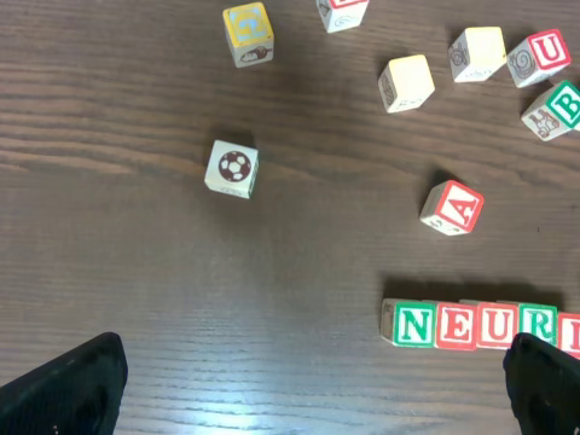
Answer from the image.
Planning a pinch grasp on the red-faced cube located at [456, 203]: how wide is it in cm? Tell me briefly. Probably around 3.8 cm.
